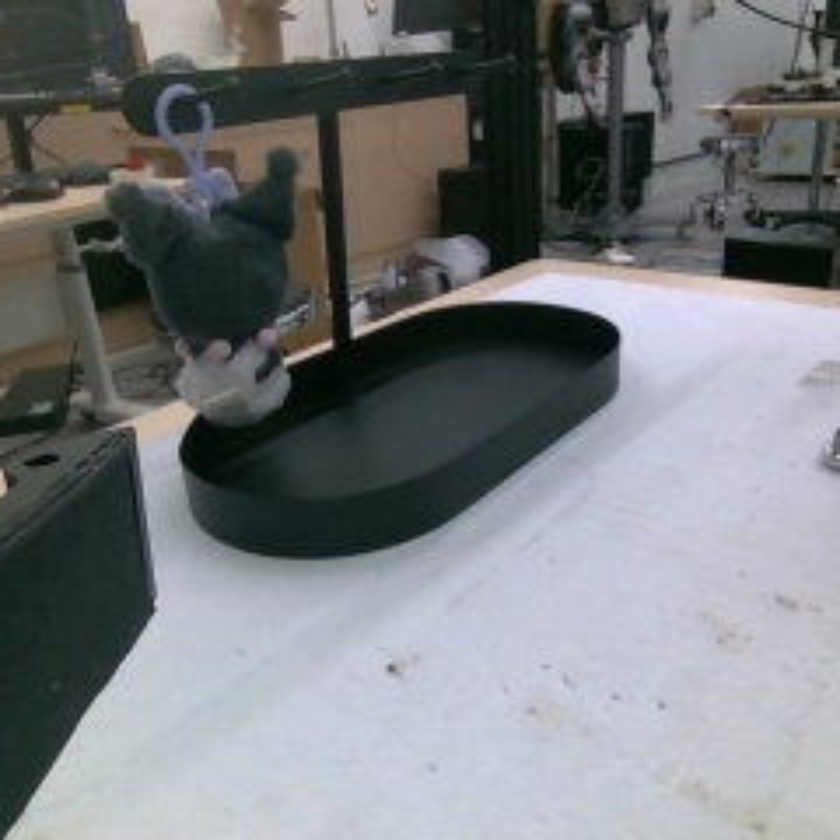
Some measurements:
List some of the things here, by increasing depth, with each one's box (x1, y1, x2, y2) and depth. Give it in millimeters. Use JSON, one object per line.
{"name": "dark plush toy keychain", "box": [105, 84, 298, 427], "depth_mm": 333}
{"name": "black metal stand", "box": [122, 52, 518, 354], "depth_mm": 351}
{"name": "black oval tray", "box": [178, 301, 620, 556], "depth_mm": 430}

